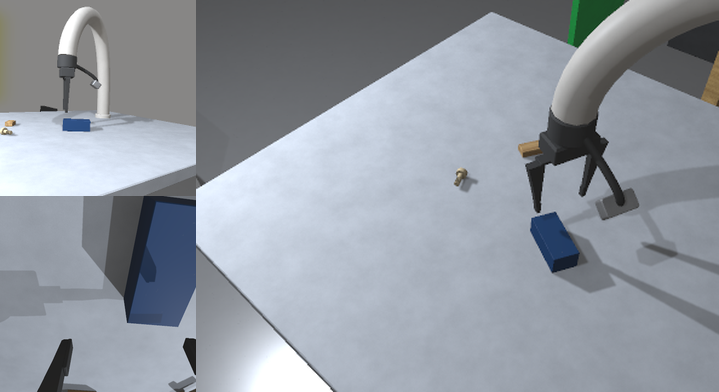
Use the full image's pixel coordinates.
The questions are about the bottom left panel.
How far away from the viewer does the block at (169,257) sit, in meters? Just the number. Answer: 0.132
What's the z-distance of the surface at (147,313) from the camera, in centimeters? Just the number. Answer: 16.2
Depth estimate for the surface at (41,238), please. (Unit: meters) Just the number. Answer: 0.169
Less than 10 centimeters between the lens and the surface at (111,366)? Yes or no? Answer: no
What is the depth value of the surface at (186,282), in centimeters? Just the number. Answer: 14.3
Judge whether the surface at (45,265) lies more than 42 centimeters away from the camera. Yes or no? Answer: no
